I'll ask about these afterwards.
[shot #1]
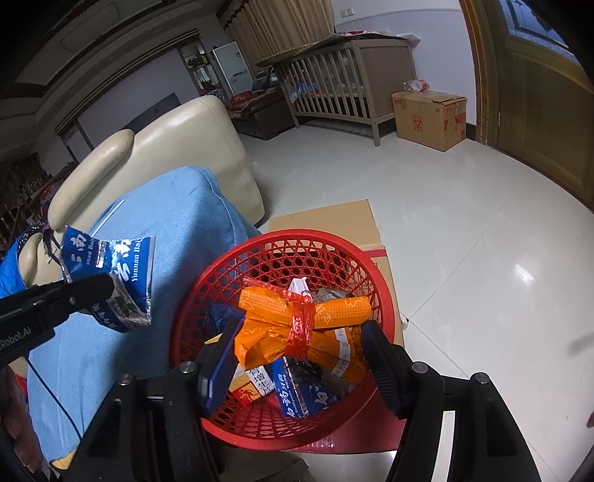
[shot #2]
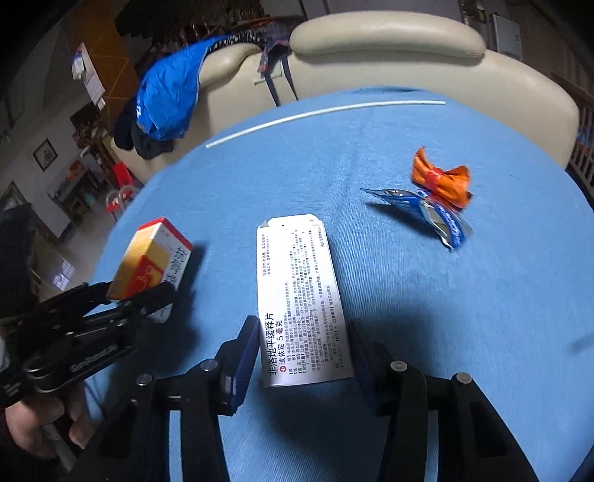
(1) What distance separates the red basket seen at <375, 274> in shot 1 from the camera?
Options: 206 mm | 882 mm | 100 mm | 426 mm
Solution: 206 mm
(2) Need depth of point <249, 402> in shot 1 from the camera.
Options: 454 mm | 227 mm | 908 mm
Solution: 227 mm
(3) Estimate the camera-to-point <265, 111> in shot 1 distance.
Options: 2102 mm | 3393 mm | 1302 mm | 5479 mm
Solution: 2102 mm
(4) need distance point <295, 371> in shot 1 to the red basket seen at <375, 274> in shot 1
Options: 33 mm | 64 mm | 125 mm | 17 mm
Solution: 125 mm
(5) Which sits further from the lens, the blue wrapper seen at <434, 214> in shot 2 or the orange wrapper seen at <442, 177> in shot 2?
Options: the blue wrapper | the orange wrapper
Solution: the orange wrapper
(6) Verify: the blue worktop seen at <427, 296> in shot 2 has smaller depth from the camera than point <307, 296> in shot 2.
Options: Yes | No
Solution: No
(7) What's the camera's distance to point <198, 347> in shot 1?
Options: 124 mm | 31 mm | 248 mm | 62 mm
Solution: 248 mm
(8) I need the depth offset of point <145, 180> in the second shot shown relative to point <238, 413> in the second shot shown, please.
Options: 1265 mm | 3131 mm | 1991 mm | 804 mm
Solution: 1265 mm
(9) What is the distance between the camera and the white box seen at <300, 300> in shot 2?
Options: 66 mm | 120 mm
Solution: 120 mm
